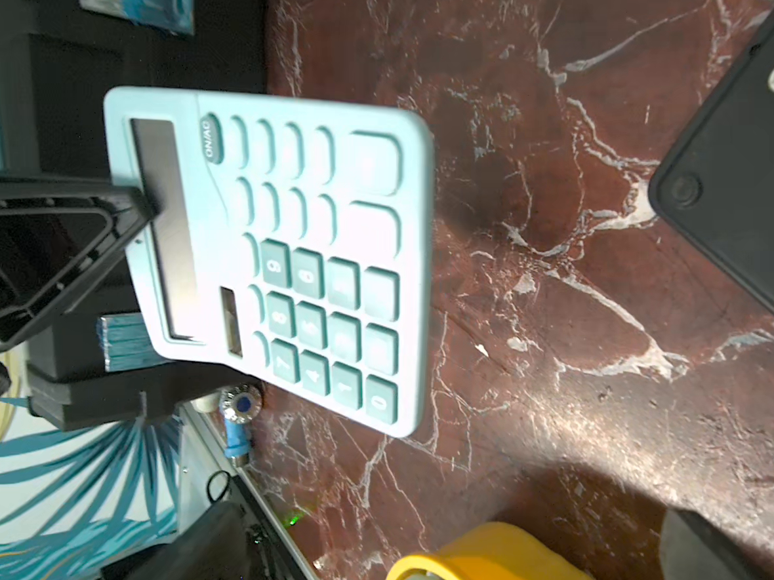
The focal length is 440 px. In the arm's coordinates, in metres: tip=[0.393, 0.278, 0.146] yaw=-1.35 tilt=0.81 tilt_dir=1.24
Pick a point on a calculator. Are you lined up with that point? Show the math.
Calculator: pixel (279, 261)
Spot straight below the gripper: (655, 389)
Offset right in the image ≈ -0.108 m
Offset up in the image ≈ 0.051 m
Image right, in the arm's axes = (cos(yaw), sin(yaw)) = (cos(-1.35), sin(-1.35)) = (0.219, -0.976)
Image up, in the arm's axes = (-sin(yaw), cos(yaw)) = (0.976, 0.219)
Move = offset right × image right + offset up × image up = -0.108 × (0.219, -0.976) + 0.051 × (0.976, 0.219) = (0.026, 0.117) m
Goal = tip + move = (0.393, 0.278) + (0.026, 0.117) = (0.419, 0.395) m
Length of the move = √(0.026² + 0.117²) = 0.120 m
Lined up (within 0.02 m)? 0.120 ≥ 0.02, so no
